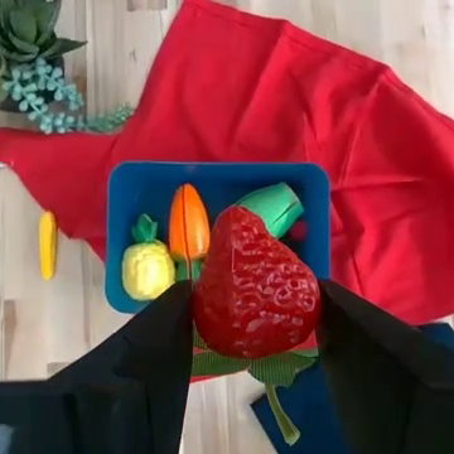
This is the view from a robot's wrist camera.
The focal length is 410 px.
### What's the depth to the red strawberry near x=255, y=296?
It's roughly 3.5 inches from the lens.

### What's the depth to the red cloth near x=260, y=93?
It's roughly 16.3 inches from the lens.

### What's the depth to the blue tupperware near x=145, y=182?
It's roughly 15.5 inches from the lens.

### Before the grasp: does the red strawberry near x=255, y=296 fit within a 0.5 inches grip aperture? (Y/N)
N.

